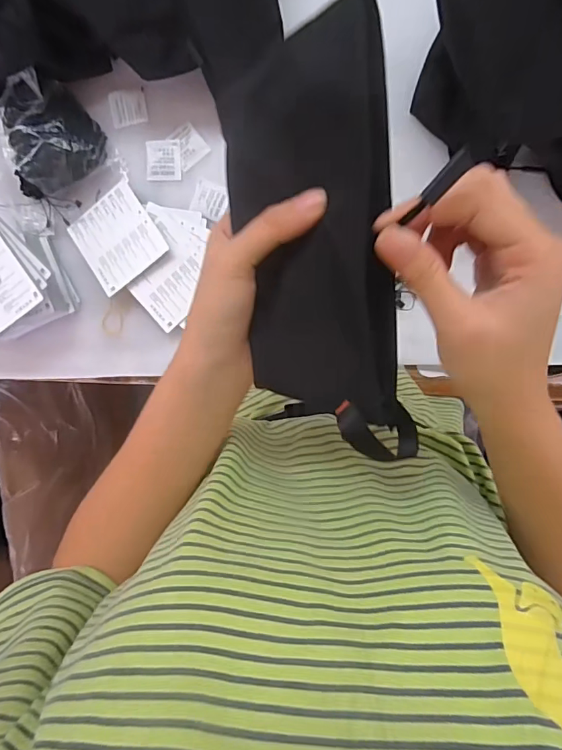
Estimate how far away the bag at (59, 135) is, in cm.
49.1
